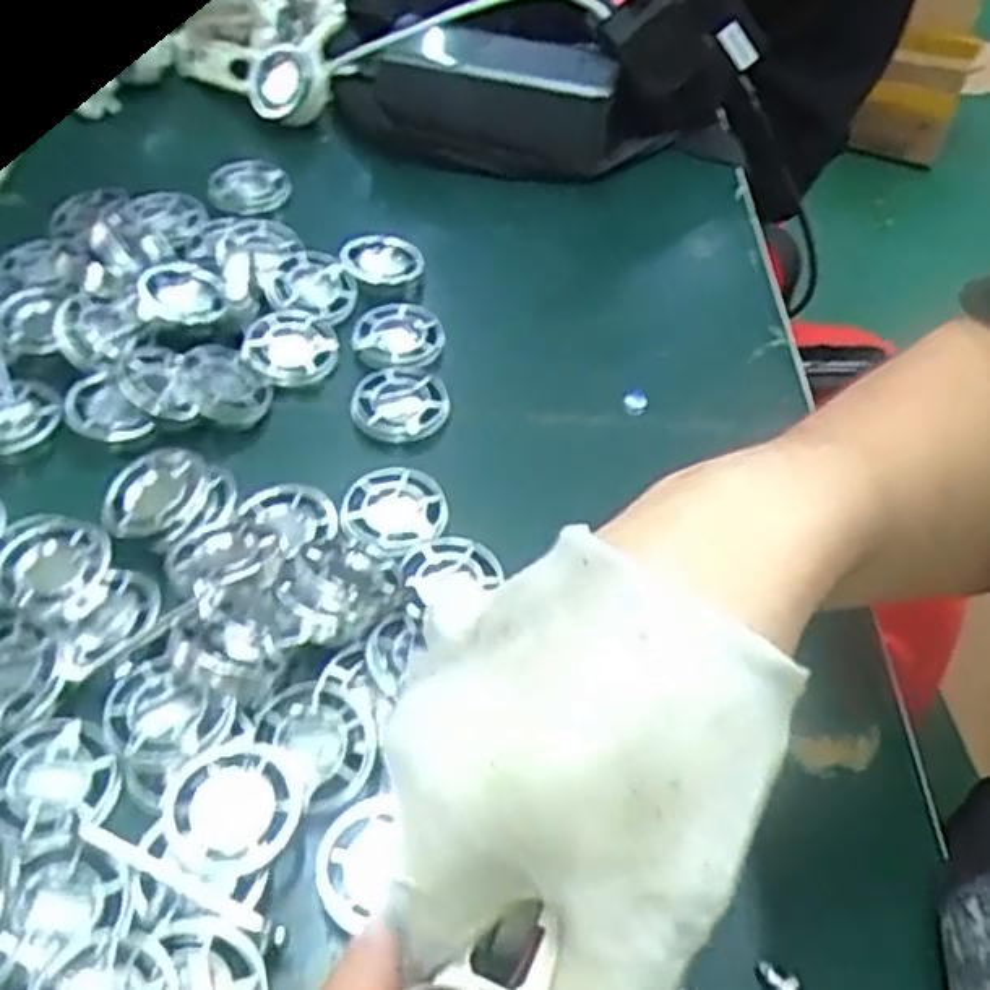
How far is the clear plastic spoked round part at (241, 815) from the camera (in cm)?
30.2
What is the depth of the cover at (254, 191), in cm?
54.4
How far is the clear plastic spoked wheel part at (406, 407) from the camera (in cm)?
43.4
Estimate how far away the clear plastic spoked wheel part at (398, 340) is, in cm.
46.3
